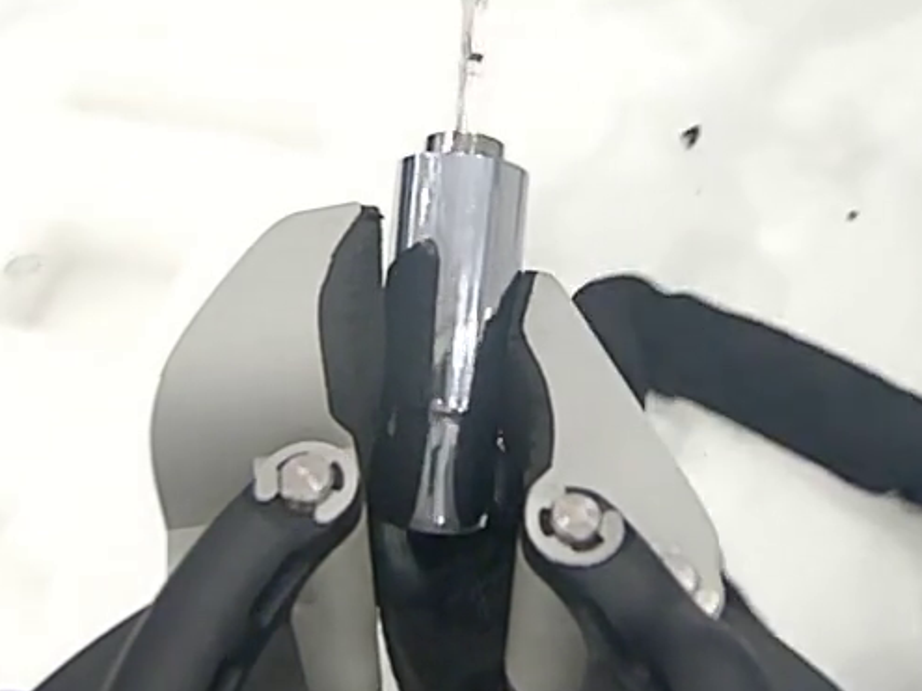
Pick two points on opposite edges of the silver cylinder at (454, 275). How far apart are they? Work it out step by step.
True size ≈ 5.2 cm
Edge pixels: (431, 531), (468, 134)
Size in pixels = √((468 - 431)² + (531 - 134)²) = 399 px
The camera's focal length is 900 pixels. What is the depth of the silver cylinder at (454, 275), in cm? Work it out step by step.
Depth = focal length × true size / size in pixels = 900 × 5.2 / 399 = 11.7 cm
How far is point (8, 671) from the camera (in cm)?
18.2
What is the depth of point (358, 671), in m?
0.10
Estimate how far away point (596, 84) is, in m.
0.41
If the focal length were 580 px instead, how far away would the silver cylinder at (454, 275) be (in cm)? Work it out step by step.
Depth = focal length × true size / size in pixels = 580 × 5.2 / 399 = 7.6 cm
